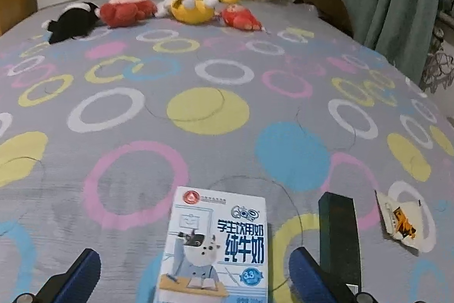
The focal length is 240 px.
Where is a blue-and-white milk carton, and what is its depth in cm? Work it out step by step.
Location: (215, 259)
Edges: (164, 249), (268, 261)
Span in pixels = √((268 − 164)² + (261 − 249)²) = 105 px
True span ≈ 6.4 cm
Distance from the camera = focal length × true span ÷ span in pixels = 240 × 6.4 ÷ 105 = 14.6 cm
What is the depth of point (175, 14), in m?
0.578
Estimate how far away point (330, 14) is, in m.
1.026
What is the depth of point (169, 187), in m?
0.220
